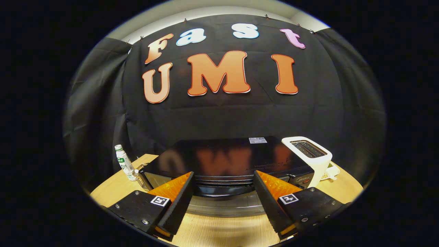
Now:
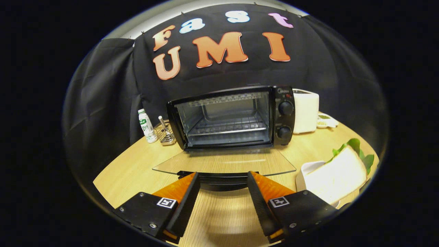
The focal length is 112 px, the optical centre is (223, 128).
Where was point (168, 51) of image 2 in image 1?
[159, 68]
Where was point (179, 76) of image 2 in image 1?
[167, 102]
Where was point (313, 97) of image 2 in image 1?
[325, 160]
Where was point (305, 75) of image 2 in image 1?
[311, 111]
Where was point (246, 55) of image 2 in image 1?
[248, 85]
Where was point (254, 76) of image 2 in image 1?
[254, 113]
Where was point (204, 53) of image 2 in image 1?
[198, 77]
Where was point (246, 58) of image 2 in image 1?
[248, 89]
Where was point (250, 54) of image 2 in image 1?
[253, 84]
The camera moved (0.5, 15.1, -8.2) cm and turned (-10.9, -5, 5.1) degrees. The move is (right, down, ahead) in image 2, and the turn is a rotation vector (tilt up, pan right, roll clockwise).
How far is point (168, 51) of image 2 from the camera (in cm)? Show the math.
Match in image 1: (159, 68)
Lens distortion: too large to triangulate
Estimated depth ≈ 56.5 cm
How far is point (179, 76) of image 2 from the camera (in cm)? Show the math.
Match in image 1: (167, 102)
Lens distortion: too large to triangulate
Estimated depth ≈ 65.7 cm
